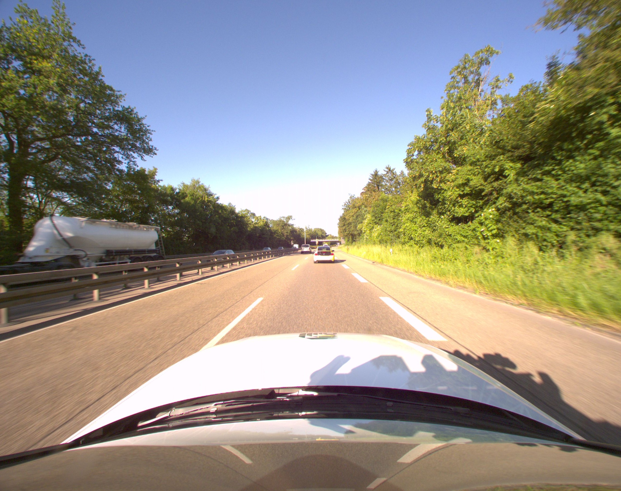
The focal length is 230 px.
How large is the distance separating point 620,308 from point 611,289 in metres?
1.43

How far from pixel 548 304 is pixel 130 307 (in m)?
9.78

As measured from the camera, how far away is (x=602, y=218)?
678 cm

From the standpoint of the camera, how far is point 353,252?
35898mm

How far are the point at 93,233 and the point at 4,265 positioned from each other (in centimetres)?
463

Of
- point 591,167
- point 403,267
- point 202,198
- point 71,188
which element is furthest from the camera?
point 202,198

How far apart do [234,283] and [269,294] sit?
9.85ft

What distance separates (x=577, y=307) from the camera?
14.9 ft

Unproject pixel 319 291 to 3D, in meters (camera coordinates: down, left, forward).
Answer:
(1.54, -0.17, 7.60)

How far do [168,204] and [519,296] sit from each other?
142ft

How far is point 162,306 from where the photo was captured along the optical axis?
596cm

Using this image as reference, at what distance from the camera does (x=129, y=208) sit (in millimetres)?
32570

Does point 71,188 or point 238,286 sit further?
point 71,188

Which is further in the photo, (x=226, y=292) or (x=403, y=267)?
(x=403, y=267)

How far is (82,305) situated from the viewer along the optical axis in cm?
655

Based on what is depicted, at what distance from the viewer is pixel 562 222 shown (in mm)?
7790

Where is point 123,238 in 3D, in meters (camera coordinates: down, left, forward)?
(-0.38, 14.12, 17.15)

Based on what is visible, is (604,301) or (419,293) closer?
(604,301)

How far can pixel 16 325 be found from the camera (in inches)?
188

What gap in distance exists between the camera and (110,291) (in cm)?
965

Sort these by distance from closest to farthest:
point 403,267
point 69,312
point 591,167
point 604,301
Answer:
1. point 604,301
2. point 69,312
3. point 591,167
4. point 403,267

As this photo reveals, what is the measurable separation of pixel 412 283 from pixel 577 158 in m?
6.29

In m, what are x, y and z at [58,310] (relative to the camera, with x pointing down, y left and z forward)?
(1.69, 6.59, 5.96)
